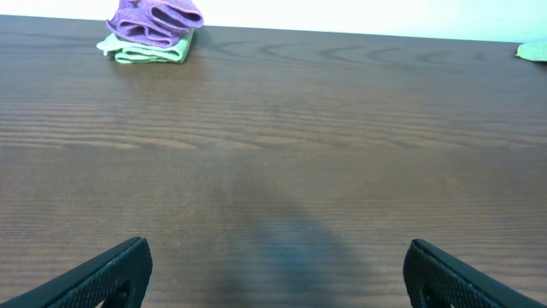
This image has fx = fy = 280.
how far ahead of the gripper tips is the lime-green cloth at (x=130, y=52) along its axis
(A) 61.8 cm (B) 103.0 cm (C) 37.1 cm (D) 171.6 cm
(C) 37.1 cm
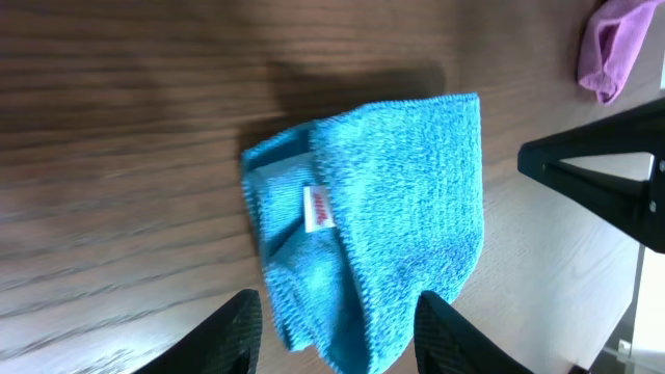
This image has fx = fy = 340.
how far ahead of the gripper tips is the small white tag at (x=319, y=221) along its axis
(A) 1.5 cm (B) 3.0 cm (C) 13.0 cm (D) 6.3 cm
(D) 6.3 cm
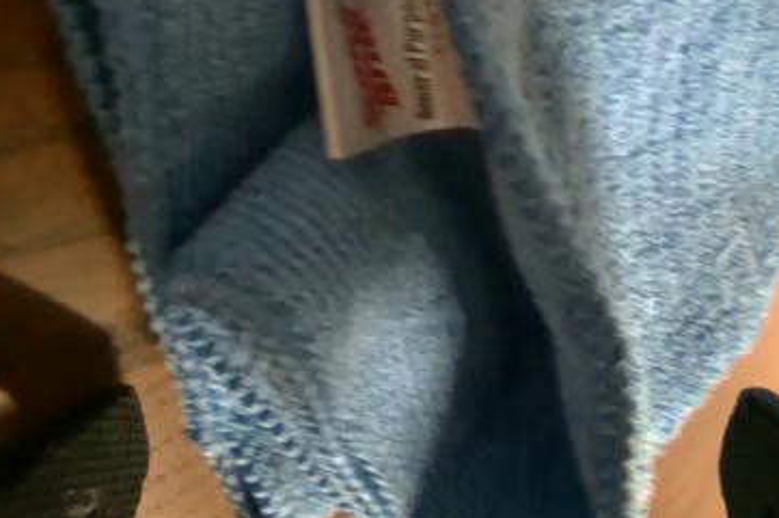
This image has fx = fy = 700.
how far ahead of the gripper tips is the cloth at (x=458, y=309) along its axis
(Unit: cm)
0.8 cm
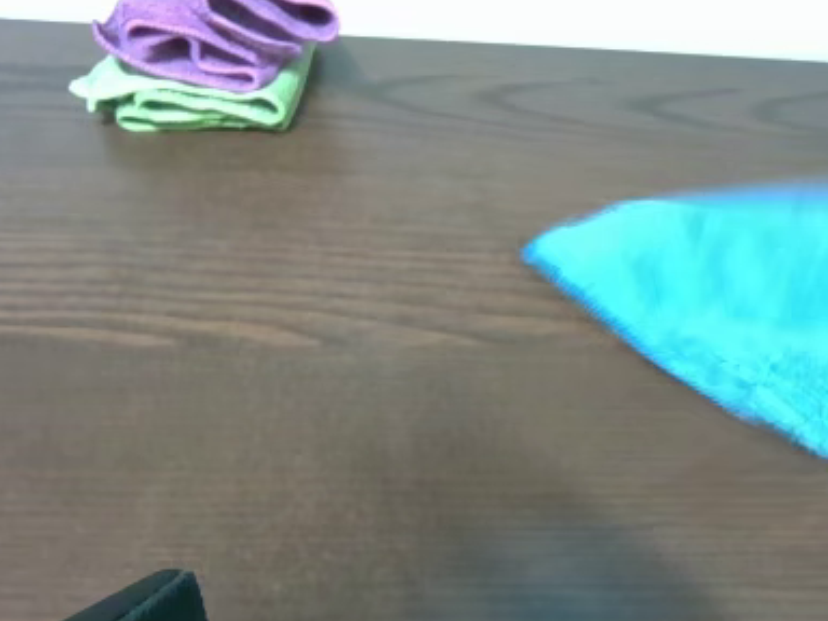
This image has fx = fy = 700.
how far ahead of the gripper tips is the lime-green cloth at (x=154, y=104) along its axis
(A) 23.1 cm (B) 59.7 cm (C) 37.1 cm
(C) 37.1 cm
